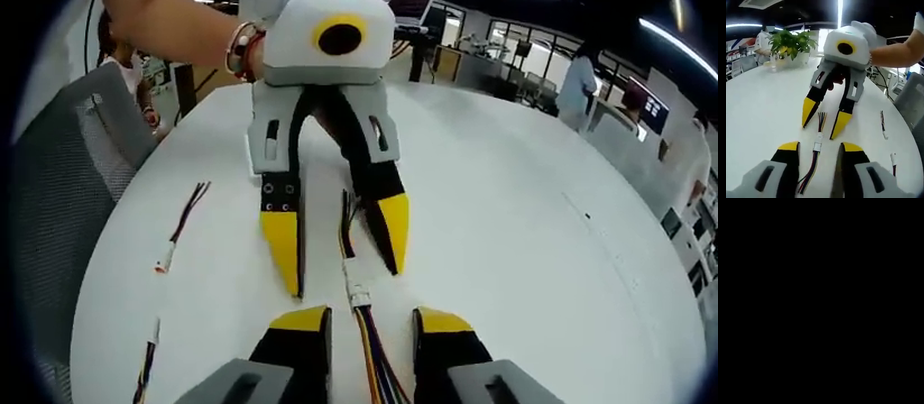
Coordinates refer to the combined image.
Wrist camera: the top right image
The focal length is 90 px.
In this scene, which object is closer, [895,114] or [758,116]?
[758,116]

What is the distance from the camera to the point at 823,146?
0.12 meters

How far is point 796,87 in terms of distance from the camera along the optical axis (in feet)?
0.97

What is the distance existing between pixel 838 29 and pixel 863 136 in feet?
0.61

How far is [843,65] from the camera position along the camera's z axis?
0.15m

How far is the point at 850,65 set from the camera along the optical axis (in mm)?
140

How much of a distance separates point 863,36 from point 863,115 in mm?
169

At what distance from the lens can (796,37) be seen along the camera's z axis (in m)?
0.47

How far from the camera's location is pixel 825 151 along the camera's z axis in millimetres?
114

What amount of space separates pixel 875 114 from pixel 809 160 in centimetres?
19.5

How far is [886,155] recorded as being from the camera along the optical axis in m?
0.10

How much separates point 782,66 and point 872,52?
575 millimetres

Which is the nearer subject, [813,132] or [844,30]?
[844,30]

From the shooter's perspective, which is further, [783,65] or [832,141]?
[783,65]

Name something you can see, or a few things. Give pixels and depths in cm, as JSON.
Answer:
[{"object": "white round table", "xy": [753, 111], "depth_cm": 16.4}]

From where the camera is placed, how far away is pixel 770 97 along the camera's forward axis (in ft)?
0.74

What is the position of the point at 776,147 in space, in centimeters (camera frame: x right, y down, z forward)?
(-7.5, 7.6, 10.6)

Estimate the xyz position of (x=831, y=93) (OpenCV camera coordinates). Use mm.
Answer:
(20, -18, 277)
